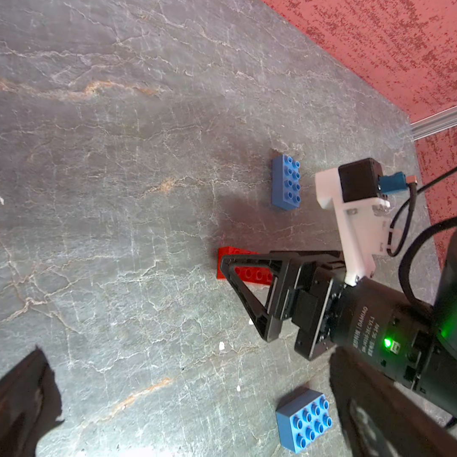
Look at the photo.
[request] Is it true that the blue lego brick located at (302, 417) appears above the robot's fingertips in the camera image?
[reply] No.
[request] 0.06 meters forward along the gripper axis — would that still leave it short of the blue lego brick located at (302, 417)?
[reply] yes
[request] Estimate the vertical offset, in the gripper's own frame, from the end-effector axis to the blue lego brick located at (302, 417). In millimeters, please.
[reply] Shift 240 millimeters down.
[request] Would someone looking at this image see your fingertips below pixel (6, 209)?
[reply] Yes.
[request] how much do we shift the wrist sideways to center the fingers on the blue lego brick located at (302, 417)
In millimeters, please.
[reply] It comes to 118 millimeters to the right.
